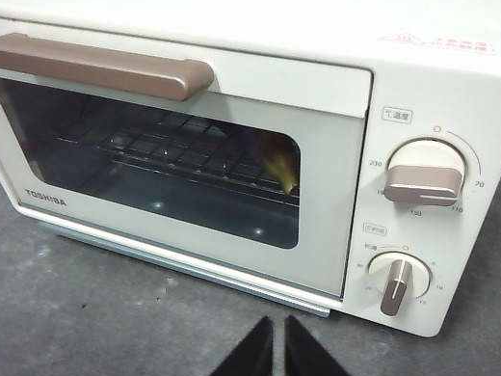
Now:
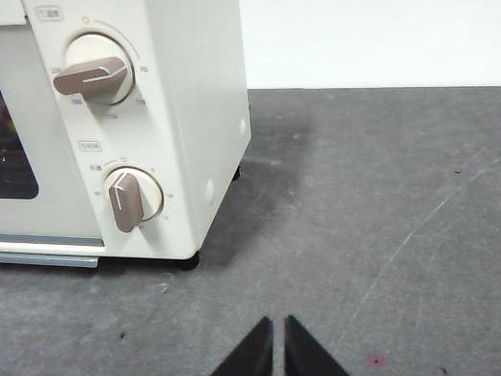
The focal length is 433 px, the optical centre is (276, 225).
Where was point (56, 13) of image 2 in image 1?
[405, 117]
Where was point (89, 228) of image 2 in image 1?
[331, 284]
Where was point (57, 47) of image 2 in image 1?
[388, 145]
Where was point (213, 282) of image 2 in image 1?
[435, 354]
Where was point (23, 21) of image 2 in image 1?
[362, 115]
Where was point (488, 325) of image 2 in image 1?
out of view
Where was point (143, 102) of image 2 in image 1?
[460, 210]
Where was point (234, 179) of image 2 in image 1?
hidden
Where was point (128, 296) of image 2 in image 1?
[351, 351]
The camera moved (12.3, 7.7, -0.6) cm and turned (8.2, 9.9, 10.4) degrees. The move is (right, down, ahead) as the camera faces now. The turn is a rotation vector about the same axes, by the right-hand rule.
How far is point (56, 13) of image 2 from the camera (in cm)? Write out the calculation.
In image 1: (405, 117)
Lens distortion: small
Without the rotation = (405, 117) rotated by (-8.2, -9.9, -10.4) degrees = (310, 170)
Parallax in x = 310 - 56 = 254 px
Pixels from centre = 310 - 276 = 34 px
Depth = (focal length × move right - pixels from centre × move ahead) / parallax = (433 × 12.3 - 34 × (-0.6)) / 254 = (5325.9 - (-20.4)) / 254 = 5346.3 / 254 = 21.0 cm
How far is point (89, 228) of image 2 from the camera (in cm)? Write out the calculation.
In image 1: (331, 284)
Lens distortion: small
Without the rotation = (331, 284) rotated by (-8.2, -9.9, -10.4) degrees = (272, 343)
Parallax in x = 272 - 89 = 183 px
Pixels from centre = 272 - 276 = -4 px
Depth = (focal length × move right - pixels from centre × move ahead) / parallax = (433 × 12.3 - (-4) × (-0.6)) / 183 = (5325.9 - 2.4) / 183 = 5323.5 / 183 = 29.1 cm
